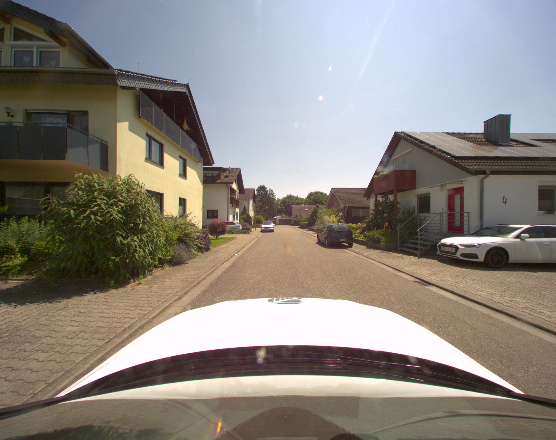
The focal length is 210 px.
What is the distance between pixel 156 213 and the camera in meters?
5.54

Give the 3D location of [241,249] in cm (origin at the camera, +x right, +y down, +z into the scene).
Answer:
(-222, 163, 1134)

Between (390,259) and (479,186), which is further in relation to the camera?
(479,186)

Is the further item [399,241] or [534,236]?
[399,241]

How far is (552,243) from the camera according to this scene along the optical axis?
6700mm

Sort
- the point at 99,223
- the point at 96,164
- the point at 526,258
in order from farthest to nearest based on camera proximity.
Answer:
the point at 96,164 > the point at 526,258 > the point at 99,223

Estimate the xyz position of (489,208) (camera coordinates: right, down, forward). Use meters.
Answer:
(8.92, -0.42, 8.92)

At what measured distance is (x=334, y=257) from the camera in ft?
28.2

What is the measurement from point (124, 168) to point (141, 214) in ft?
15.7

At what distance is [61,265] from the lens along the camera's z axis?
15.2 feet

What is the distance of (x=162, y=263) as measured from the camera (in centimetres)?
659

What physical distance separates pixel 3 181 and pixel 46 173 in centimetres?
173

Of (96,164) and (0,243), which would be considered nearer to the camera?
(0,243)

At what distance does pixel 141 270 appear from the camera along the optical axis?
5490 millimetres

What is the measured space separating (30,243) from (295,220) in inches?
2406

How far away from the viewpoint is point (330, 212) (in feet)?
88.8

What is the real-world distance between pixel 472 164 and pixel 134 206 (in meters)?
12.4

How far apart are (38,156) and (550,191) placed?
19574 mm

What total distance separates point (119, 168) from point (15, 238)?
160 inches

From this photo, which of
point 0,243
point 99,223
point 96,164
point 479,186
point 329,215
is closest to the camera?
point 99,223

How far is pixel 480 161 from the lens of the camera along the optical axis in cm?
916

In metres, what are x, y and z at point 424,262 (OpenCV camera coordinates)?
(5.22, 1.56, 7.60)

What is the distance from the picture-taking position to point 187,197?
15025 mm
